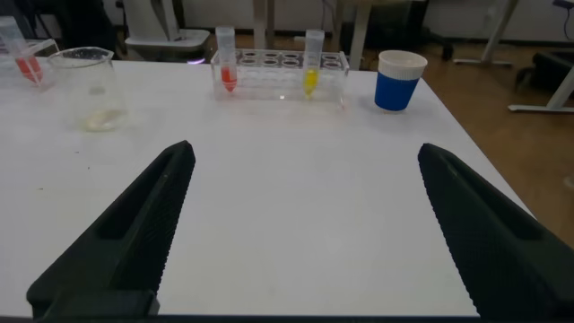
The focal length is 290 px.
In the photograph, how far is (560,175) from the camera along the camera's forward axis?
5.017ft

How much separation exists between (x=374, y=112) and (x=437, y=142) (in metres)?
0.12

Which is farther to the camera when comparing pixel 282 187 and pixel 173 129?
pixel 173 129

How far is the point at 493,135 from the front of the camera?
1816 mm

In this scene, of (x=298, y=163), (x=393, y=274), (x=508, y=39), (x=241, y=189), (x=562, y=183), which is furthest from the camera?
(x=508, y=39)

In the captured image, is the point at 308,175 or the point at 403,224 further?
the point at 308,175

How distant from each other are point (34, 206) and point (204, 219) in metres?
0.20

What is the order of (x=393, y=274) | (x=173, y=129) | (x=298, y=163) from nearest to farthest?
(x=393, y=274), (x=298, y=163), (x=173, y=129)

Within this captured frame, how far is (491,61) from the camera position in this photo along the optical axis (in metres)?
2.79

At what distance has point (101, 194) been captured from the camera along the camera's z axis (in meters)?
0.36

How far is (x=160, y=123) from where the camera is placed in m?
0.48

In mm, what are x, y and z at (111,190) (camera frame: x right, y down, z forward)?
(-216, 33, 361)

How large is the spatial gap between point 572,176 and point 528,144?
331mm

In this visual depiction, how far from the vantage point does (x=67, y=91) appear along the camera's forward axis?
16.66 inches

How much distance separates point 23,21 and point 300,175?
3719 mm

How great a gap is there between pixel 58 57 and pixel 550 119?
2678mm

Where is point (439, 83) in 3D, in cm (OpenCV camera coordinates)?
(127.3, -66.4, 238.7)

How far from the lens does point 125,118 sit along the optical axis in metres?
0.48

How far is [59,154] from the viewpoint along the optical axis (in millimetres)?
412

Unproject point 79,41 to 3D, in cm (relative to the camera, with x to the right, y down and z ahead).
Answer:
(-118.3, -70.6, 165.9)

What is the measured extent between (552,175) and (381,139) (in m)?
1.65

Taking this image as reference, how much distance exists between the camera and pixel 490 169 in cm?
41.6

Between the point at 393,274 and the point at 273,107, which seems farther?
the point at 273,107
